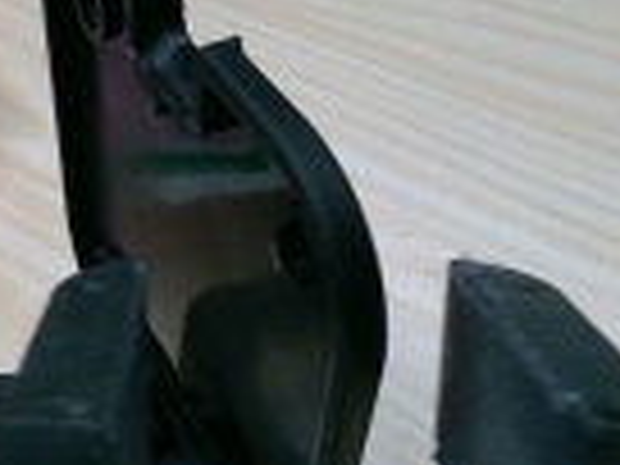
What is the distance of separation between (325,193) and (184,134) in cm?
2.7

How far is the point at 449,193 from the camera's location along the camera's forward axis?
0.952ft

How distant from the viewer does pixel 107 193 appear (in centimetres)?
14.5

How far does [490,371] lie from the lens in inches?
3.57

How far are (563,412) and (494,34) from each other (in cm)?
26.9

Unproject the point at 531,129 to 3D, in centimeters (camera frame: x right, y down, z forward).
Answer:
(6.4, -3.0, 30.2)

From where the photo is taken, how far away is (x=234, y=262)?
0.099 meters

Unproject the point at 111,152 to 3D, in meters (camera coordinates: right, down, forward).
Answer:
(-0.028, -0.011, 0.137)

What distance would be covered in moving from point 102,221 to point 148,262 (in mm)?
19

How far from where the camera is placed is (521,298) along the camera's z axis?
0.094 meters

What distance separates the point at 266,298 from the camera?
0.343 feet

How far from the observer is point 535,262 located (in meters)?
0.272

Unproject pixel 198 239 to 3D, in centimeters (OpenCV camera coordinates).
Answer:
(-1.1, 0.1, 9.9)

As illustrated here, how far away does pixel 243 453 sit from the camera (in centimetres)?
13.3

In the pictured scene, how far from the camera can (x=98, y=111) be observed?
0.134 metres
